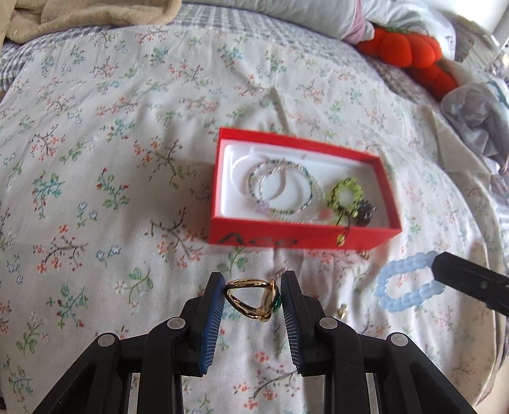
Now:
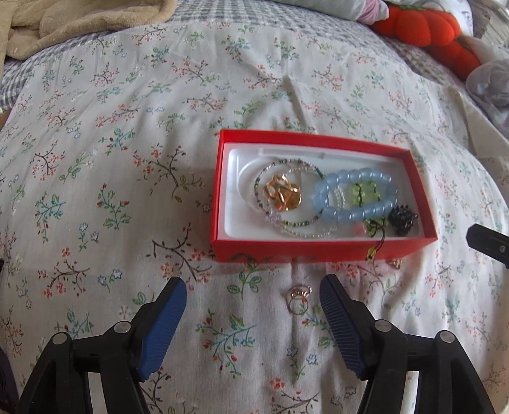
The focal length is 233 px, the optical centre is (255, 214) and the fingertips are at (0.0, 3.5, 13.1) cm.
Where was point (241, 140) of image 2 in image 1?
[236, 138]
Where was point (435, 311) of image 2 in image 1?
[402, 300]
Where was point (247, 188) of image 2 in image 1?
[241, 179]
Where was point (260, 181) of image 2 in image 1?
[254, 176]
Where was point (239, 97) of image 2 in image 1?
[230, 102]
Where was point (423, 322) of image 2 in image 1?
[391, 308]
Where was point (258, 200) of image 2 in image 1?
[251, 190]
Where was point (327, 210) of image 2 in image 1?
[310, 204]
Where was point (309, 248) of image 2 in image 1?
[294, 229]
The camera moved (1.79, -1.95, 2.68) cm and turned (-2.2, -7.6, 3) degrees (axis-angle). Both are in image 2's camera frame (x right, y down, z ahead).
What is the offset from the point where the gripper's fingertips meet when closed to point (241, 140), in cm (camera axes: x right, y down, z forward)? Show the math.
In image 1: (236, 138)
Lens distortion: small
Corrected for the turn = (236, 138) rotated by (2.2, 7.6, -3) degrees = (263, 129)
Parallax in x = 263 - 241 = 22 px
Pixels from centre = 263 - 255 = 8 px
Depth = (focal length × move right - pixels from centre × move ahead) / parallax = (233 × 1.79 - 8 × 2.68) / 22 = (417.07 - 21.44) / 22 = 395.63 / 22 = 18.0 cm
Right of the camera ≈ -1.1 cm
Down from the camera ≈ -5.9 cm
Offset = (right, down, depth) - fingertips = (-1.1, -5.9, 18.0) - (0.0, 3.5, 13.1) = (-1.1, -9.4, 4.9) cm
Between the fingers? no
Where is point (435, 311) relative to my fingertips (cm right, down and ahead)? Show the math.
In image 1: (402, 300)
Lens distortion: too large to triangulate
Depth ≈ 17.7 cm
Right of the camera ≈ 19.2 cm
Down from the camera ≈ 10.4 cm
Offset = (right, down, depth) - fingertips = (19.2, 10.4, 17.7) - (0.0, 3.5, 13.1) = (19.2, 6.9, 4.6) cm
Between the fingers? no
